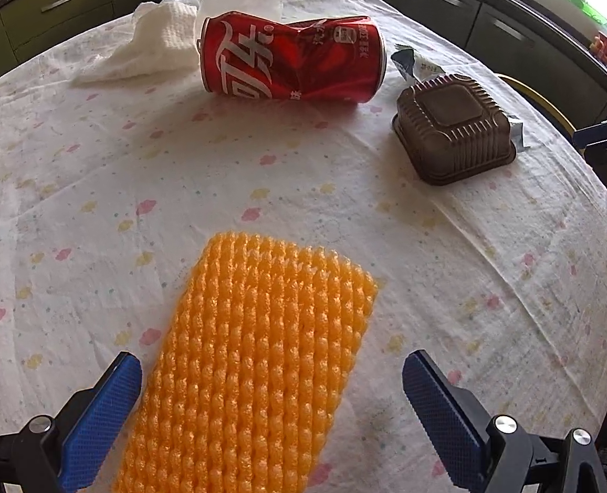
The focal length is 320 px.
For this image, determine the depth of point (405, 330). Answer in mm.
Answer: 132
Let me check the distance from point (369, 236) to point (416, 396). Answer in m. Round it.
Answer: 0.08
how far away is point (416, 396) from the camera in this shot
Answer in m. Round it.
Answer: 0.10
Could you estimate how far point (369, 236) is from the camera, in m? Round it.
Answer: 0.16
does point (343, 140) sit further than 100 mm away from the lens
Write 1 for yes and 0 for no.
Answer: 1
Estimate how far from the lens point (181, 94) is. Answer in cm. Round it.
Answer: 20
